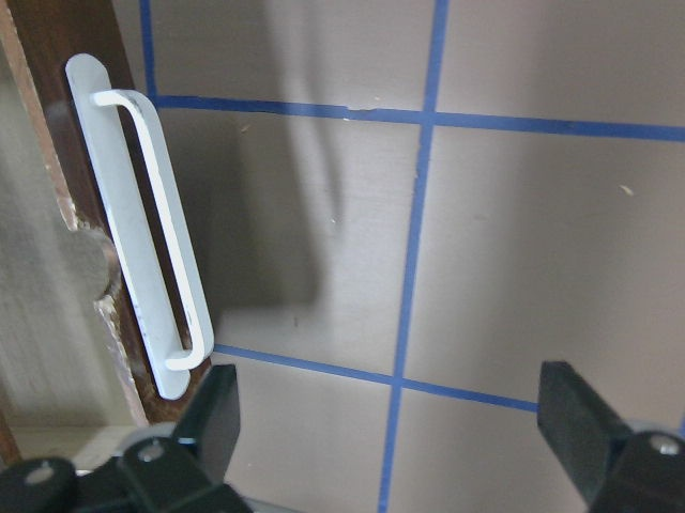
| estimated depth of the spot at pixel (206, 245) | 18 inches |
| the spot at pixel (158, 346) depth from viewpoint | 12 inches |
| the spot at pixel (526, 337) camera range | 16 inches |
| foreground pick, the spot at pixel (109, 100) vs the spot at pixel (248, 300) | the spot at pixel (109, 100) |
| point-to-point distance the spot at pixel (597, 466)–the spot at pixel (435, 86) | 12 inches |
| direct distance the spot at pixel (248, 300)–the spot at pixel (109, 100) | 10 inches |
| viewer distance to the spot at pixel (435, 86) | 14 inches |
| measured depth of the spot at pixel (597, 466) | 4 inches |
